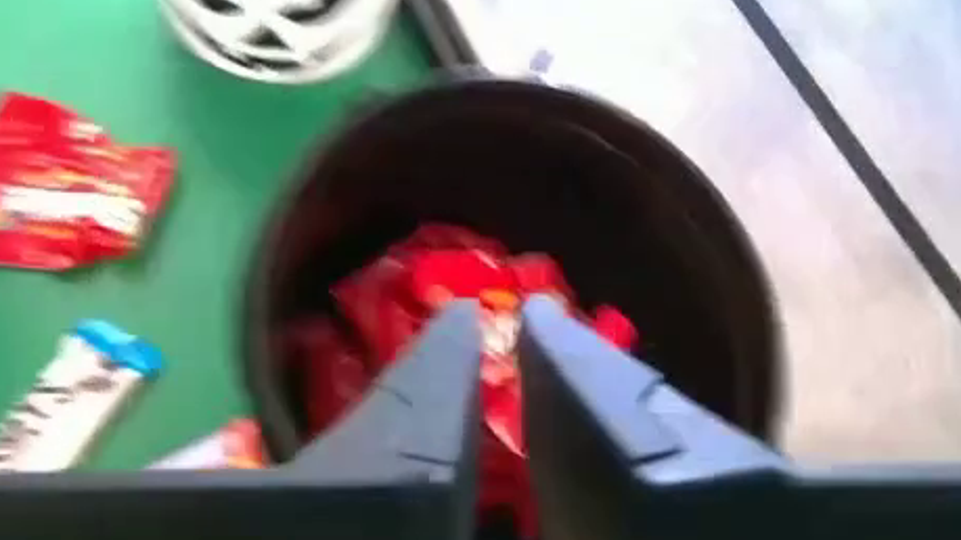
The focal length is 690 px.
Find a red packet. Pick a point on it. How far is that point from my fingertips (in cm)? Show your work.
Where the fingertips would meet: at (508, 329), depth ≈ 10.9 cm
Red packet: at (49, 199), depth ≈ 26.7 cm
Forward = object depth − fingertip depth = 26.7 − 10.9 = 15.8 cm
Right of the fingertips ≈ -16.5 cm
Down from the fingertips ≈ -2.4 cm
Total distance = √(forward² + right² + down²) = √(15.8² + (-16.5)² + (-2.4)²) = 23.0 cm
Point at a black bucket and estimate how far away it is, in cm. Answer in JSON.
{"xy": [520, 160], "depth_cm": 23.5}
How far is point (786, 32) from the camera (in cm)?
176.4
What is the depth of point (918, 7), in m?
1.933
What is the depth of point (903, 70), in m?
1.795
